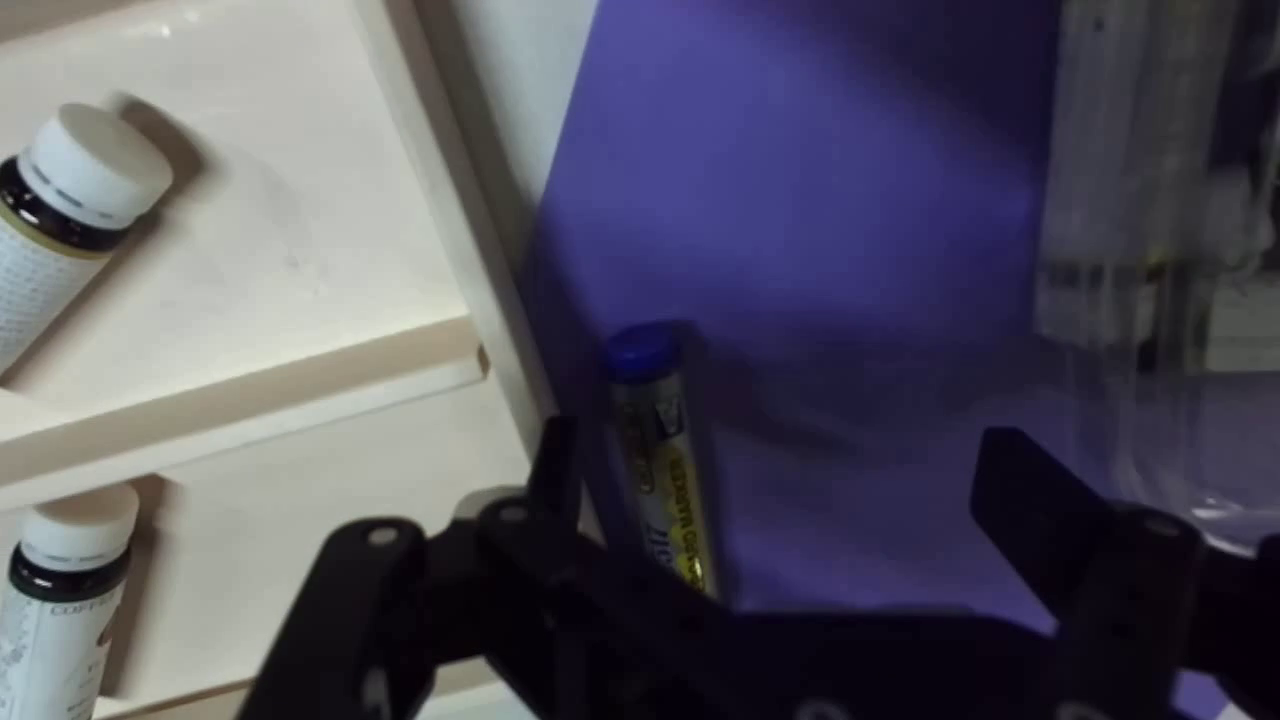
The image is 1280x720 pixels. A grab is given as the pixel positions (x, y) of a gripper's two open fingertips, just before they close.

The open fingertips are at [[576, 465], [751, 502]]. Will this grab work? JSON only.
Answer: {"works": true}

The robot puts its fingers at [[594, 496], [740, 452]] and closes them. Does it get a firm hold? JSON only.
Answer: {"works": true}

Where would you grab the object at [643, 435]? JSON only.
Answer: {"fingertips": [[583, 472], [737, 446]]}

